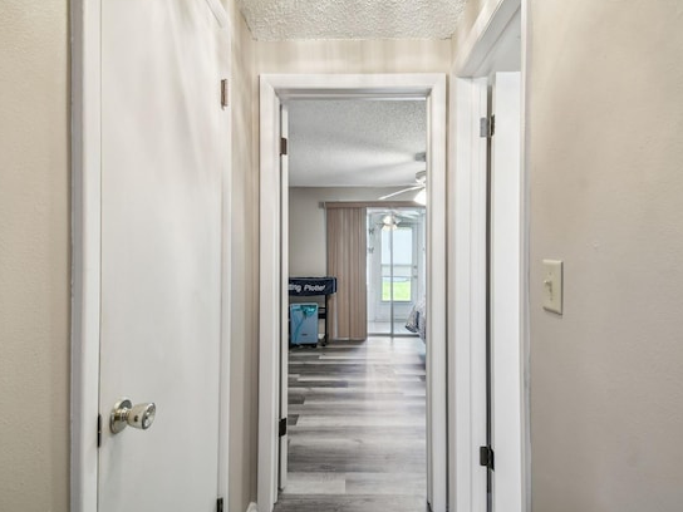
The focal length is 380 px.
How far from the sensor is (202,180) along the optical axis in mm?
1271

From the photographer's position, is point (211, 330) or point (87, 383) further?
point (211, 330)

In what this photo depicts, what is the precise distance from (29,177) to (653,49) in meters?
1.01

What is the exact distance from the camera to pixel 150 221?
0.95 meters

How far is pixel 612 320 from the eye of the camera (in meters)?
0.70

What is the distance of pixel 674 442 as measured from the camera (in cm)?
56

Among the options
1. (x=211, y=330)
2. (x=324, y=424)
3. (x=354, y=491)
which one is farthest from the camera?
(x=324, y=424)

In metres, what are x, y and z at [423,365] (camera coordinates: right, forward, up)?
(0.99, 4.52, -1.31)

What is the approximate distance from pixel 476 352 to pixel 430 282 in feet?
1.23

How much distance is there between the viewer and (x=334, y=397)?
3490mm

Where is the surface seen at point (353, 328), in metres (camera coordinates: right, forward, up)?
(0.20, 5.95, -1.12)

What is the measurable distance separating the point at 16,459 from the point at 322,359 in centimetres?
434

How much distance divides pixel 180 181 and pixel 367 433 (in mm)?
2319

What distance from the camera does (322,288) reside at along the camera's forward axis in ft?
18.5

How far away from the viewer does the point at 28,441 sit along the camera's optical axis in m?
0.63

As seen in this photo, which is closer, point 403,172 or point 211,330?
point 211,330

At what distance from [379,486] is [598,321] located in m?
1.81

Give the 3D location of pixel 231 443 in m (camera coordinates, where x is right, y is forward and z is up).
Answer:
(-0.44, 1.56, -0.76)

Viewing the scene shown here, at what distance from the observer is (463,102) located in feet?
5.53

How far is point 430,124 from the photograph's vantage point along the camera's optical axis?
1.81m

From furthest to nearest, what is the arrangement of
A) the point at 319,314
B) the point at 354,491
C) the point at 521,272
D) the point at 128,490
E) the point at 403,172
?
1. the point at 319,314
2. the point at 403,172
3. the point at 354,491
4. the point at 521,272
5. the point at 128,490

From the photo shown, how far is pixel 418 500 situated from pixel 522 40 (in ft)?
6.85
